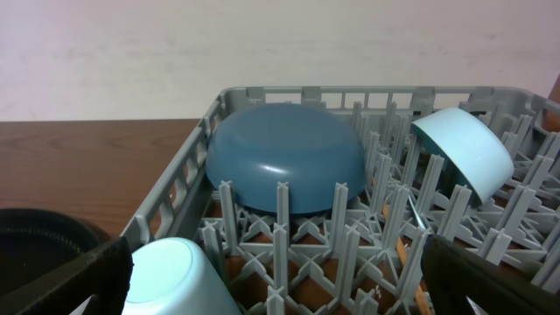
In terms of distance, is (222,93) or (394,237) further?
(222,93)

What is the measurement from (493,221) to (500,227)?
58 mm

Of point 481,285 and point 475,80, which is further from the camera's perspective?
point 475,80

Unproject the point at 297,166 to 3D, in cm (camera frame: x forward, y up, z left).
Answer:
(28.2, -1.0, -2.0)

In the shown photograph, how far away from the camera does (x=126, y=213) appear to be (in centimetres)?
36.5

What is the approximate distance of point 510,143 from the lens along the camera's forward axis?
1.205 feet

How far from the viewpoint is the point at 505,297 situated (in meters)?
0.061

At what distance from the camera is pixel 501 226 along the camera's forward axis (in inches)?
10.43

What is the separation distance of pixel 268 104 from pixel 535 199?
1.154 feet

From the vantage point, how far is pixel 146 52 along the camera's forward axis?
549mm

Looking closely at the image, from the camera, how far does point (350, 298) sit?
24.2 cm

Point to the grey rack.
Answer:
(176, 187)

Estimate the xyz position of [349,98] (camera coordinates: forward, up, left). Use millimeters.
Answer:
(518, 105, -132)

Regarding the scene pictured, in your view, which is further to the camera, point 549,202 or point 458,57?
point 458,57

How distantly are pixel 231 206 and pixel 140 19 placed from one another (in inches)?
17.54

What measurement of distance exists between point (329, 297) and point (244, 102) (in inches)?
12.91

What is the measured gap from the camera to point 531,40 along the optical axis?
52.0 centimetres

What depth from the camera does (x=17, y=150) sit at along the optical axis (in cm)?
51.5
